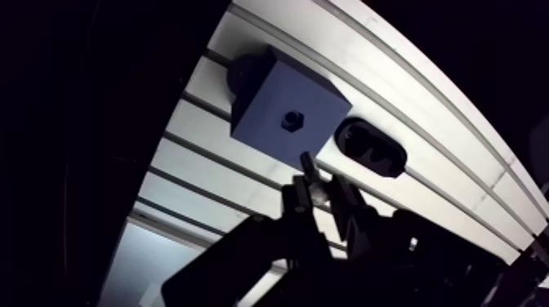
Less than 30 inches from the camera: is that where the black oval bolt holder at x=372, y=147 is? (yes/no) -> Yes
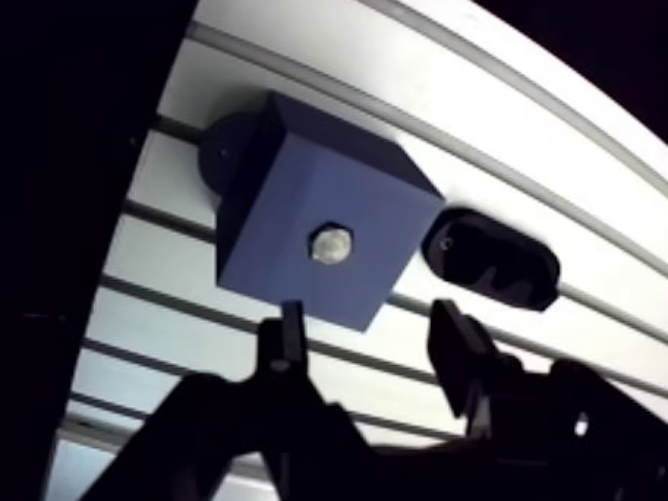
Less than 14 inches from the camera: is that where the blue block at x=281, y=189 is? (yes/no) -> Yes
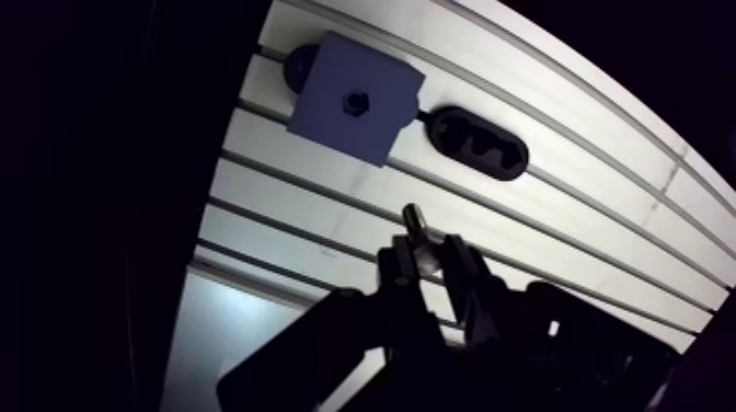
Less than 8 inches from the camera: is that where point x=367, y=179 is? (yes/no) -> No
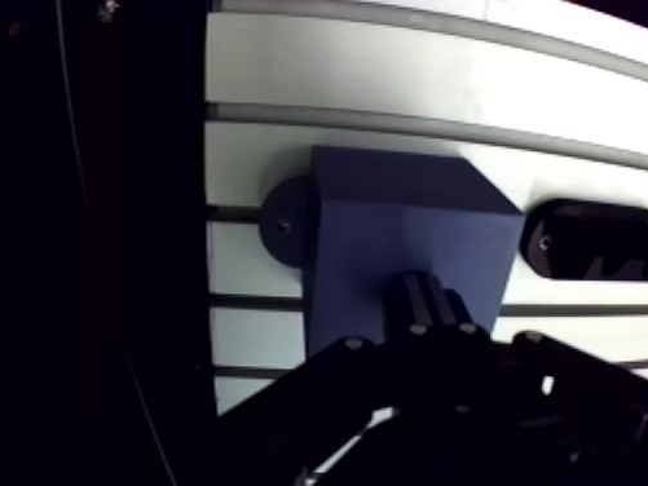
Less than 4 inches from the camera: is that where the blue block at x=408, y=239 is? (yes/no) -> No
